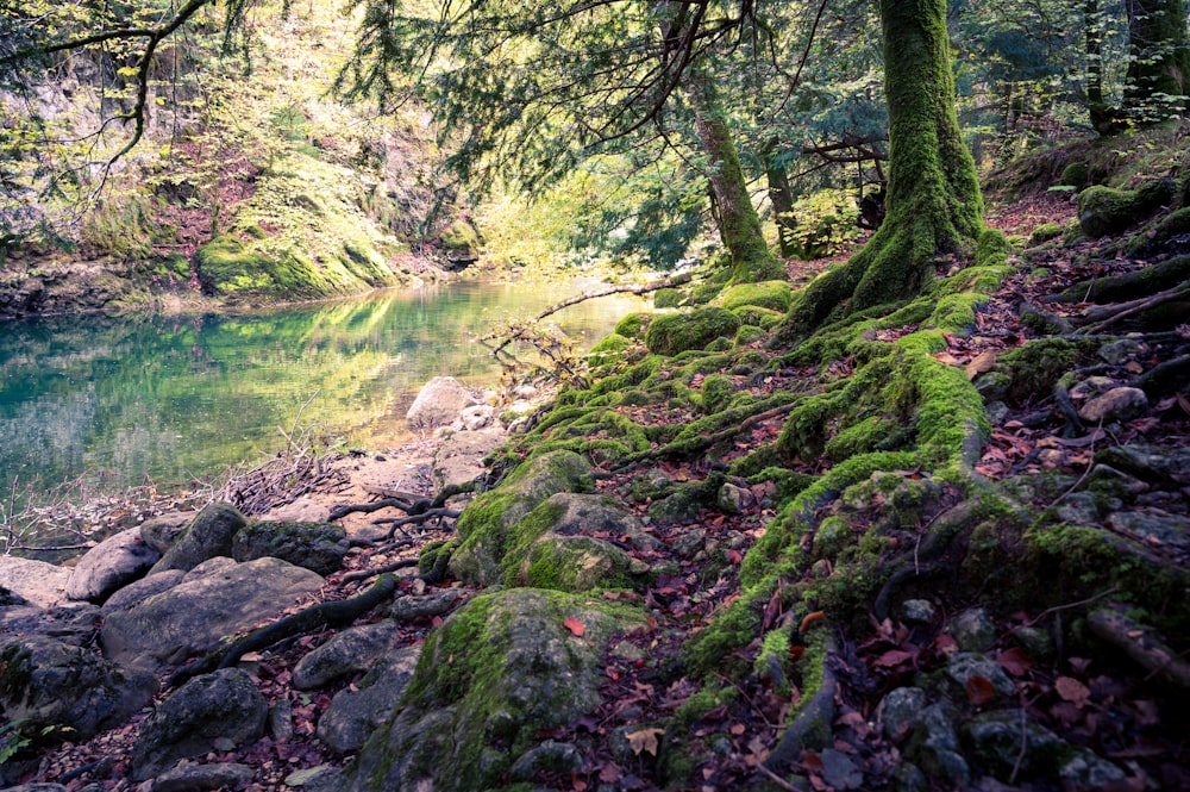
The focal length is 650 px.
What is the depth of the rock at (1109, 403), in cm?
268.0
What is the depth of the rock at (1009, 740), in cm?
172.6
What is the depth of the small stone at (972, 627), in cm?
210.5
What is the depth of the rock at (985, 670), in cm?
195.8
